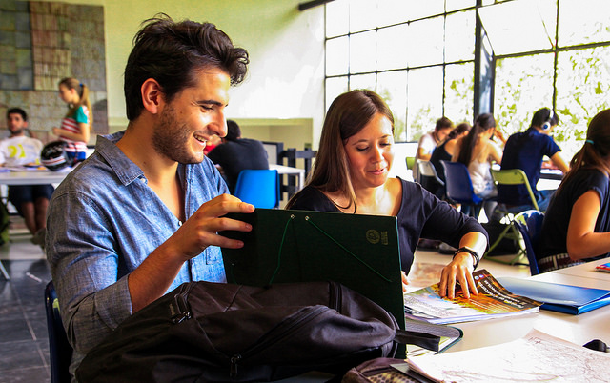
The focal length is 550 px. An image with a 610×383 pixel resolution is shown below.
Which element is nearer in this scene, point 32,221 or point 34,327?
point 34,327

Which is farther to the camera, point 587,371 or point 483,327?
point 483,327

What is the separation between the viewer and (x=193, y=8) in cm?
1032

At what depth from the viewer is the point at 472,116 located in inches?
307

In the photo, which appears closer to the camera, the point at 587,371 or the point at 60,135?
the point at 587,371

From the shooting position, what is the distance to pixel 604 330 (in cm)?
120

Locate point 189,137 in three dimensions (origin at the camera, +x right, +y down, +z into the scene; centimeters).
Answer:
(-27, -13, 128)

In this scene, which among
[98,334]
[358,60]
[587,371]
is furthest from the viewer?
[358,60]

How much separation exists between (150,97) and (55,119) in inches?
316

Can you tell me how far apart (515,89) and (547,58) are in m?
0.65

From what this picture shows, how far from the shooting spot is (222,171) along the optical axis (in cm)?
491

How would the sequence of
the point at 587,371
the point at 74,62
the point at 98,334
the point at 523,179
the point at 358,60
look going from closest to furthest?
the point at 587,371
the point at 98,334
the point at 523,179
the point at 74,62
the point at 358,60

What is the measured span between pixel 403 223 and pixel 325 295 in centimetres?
98

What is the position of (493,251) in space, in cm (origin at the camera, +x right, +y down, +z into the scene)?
(178, 57, 521)

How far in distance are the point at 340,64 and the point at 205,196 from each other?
996 cm

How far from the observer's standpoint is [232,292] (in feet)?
3.05

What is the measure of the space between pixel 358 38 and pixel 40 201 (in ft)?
22.1

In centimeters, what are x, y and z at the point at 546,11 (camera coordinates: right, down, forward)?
(287, -214, 654)

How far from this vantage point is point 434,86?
8906 mm

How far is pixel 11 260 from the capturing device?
529 cm

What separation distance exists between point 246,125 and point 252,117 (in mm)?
1266

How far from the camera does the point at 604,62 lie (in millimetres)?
5922

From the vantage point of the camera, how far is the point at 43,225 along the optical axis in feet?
18.9
